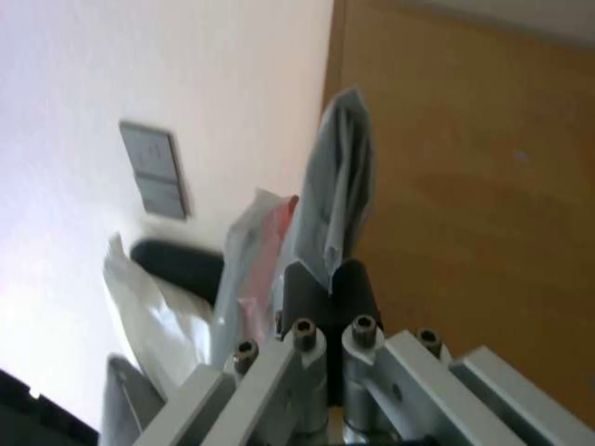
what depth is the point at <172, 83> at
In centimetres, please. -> Estimated at 43.4 cm.
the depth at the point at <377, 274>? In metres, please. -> About 0.168 m from the camera.
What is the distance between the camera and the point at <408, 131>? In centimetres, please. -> Approximately 22.9 cm.
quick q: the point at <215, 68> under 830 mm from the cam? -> Yes
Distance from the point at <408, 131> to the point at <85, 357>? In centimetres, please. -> Estimated: 149.6 cm.
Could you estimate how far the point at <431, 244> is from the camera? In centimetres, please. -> 18.2 cm or so.
